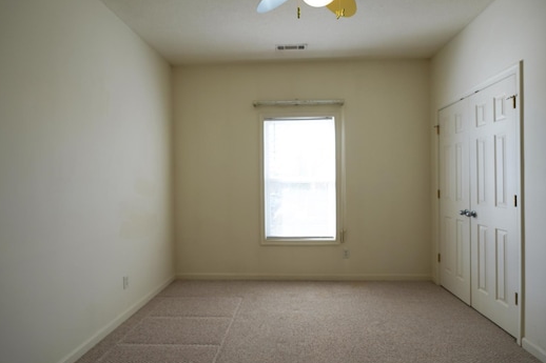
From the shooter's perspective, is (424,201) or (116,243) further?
(424,201)

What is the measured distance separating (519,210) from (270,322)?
7.30 feet

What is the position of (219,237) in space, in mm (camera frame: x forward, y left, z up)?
(4132, 690, -731)

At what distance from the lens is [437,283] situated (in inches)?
147

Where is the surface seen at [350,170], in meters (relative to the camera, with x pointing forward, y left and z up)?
(4.00, -1.00, 0.14)

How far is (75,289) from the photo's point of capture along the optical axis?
7.62ft

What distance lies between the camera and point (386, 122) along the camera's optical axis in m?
3.97

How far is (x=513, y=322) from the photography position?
242 centimetres

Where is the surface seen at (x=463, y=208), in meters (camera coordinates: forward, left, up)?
(3.21, -1.99, -0.29)

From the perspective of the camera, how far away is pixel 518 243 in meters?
2.34

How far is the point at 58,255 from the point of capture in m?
2.17

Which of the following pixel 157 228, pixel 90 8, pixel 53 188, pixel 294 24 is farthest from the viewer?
pixel 157 228

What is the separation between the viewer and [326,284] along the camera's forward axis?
152 inches

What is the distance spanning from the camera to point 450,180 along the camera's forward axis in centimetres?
346

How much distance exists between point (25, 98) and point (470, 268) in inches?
153

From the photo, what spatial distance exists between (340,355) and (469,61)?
2943 millimetres

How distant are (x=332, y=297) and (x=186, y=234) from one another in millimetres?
2029

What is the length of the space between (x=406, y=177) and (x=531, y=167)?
1754mm

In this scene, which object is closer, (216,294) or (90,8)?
(90,8)

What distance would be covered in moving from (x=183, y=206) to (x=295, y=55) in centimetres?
240

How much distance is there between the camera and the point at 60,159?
2.20m

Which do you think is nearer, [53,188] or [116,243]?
[53,188]

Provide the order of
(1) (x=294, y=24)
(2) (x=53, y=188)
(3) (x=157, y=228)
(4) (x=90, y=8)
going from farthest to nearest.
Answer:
(3) (x=157, y=228)
(1) (x=294, y=24)
(4) (x=90, y=8)
(2) (x=53, y=188)
